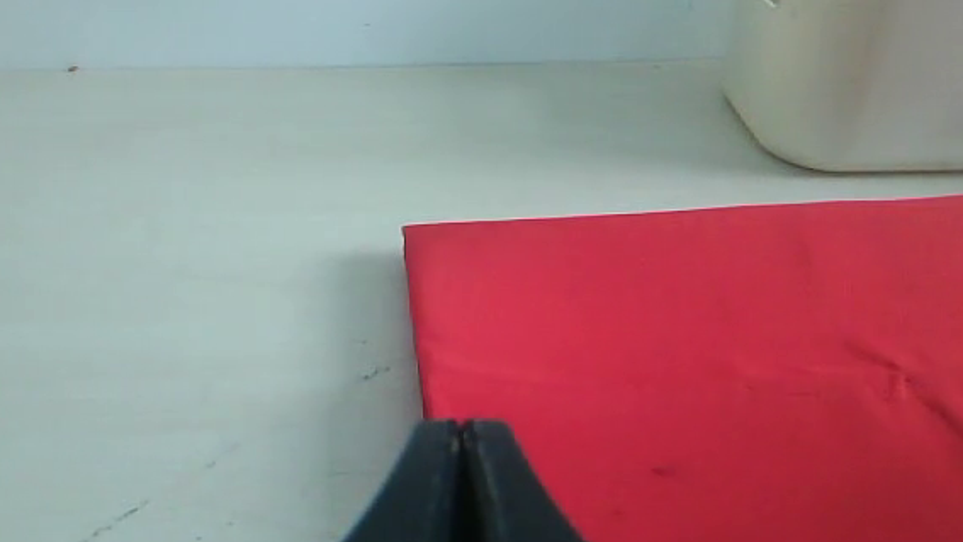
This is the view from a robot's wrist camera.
Question: lateral delta fingertips to the red cloth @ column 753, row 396
Report lengths in mm.
Answer: About 119mm to the right, I think.

Question: How far is the red cloth from where the picture was taken (mm)?
Answer: I'd say 344mm.

